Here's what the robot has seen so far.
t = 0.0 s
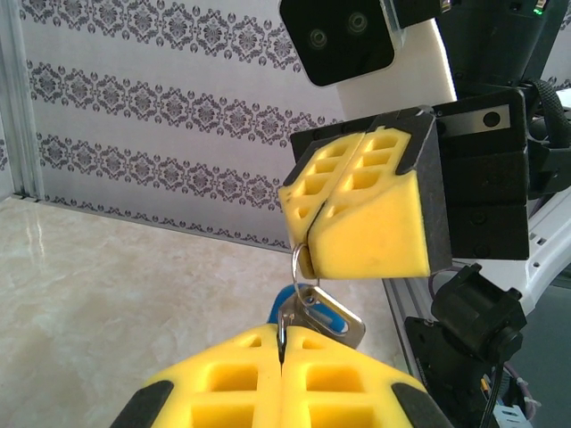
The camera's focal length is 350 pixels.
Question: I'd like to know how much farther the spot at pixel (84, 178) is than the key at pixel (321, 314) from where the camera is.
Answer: 616 mm.

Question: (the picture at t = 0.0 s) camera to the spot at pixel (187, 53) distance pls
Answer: 601 mm.

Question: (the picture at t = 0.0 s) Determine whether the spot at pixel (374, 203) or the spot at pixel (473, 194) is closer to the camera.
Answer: The spot at pixel (374, 203).

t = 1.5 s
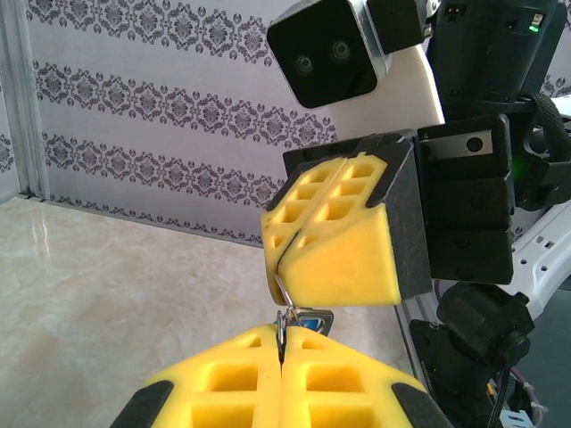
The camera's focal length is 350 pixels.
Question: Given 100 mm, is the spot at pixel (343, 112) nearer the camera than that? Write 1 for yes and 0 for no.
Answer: 0

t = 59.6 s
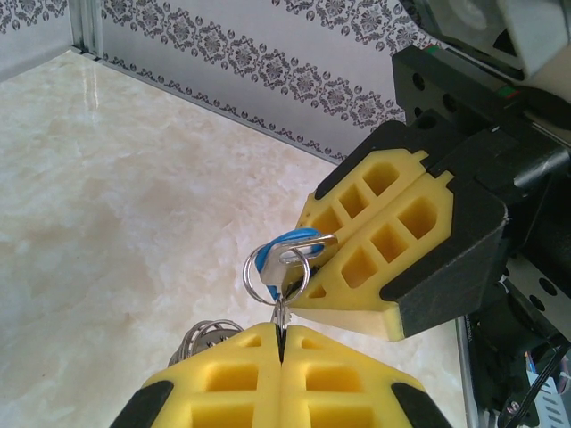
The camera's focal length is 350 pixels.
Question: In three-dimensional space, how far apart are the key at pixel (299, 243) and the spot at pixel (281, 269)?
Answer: 10 mm.

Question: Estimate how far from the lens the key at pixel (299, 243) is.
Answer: 102 mm.

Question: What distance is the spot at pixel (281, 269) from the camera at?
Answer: 106 mm.

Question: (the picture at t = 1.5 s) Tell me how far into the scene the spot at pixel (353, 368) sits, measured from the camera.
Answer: 71 mm.

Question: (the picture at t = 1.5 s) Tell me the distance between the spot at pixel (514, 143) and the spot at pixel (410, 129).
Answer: 122 mm.

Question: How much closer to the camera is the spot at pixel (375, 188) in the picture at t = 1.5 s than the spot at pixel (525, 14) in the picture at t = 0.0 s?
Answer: 61 mm.

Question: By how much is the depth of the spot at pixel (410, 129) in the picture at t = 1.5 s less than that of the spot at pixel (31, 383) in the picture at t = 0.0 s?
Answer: 201 mm.

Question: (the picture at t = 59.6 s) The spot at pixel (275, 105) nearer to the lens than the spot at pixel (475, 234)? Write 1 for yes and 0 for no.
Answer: 0

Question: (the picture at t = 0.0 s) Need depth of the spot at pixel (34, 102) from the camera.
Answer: 660 mm.

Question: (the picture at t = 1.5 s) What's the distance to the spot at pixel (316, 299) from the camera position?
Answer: 110 mm.

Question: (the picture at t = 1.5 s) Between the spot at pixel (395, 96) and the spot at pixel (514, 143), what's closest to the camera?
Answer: The spot at pixel (395, 96).

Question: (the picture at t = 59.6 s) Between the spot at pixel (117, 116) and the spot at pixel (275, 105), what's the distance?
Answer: 281 mm.

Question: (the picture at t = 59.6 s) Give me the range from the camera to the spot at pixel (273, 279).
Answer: 109 mm.

